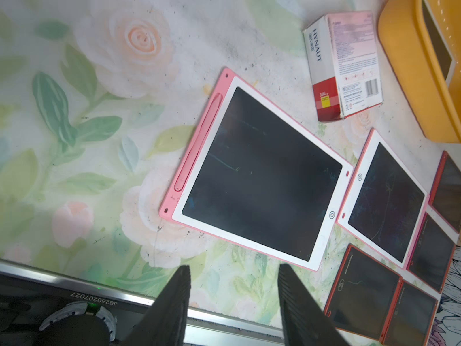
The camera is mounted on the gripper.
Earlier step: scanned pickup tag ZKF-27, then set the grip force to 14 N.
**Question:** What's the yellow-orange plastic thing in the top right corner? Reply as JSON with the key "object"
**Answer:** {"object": "plastic container"}

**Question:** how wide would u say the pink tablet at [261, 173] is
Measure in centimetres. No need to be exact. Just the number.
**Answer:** 19

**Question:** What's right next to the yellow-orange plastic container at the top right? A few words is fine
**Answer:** a small red and white box

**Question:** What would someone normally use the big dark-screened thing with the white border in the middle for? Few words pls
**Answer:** writing or drawing on it

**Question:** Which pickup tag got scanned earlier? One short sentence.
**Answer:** The scanned pickup tag was ZKF-27.

